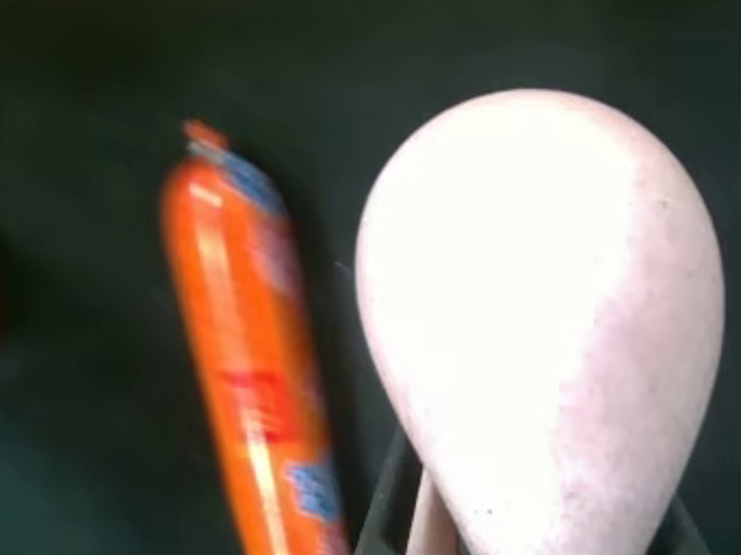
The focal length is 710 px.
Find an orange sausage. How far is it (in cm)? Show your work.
Position in the image: (235, 267)
Opposite edges: (210, 417), (319, 389)
Apparent span = sqrt((319 - 210)**2 + (417 - 389)**2) = 113 px
True span ~ 3.0 cm
Distance = focal length * true span / apparent span = 710 * 3.0 / 113 = 18.8 cm
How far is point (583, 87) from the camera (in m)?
0.18
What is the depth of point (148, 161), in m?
0.19
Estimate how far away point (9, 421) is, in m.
0.21
